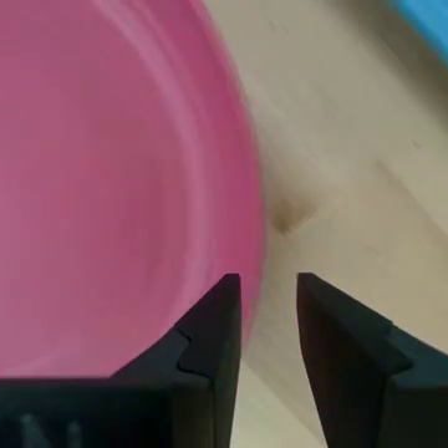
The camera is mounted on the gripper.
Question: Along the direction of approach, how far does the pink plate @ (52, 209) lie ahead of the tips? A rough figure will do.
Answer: 5 cm forward.

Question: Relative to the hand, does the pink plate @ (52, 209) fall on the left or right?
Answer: I'm going with left.

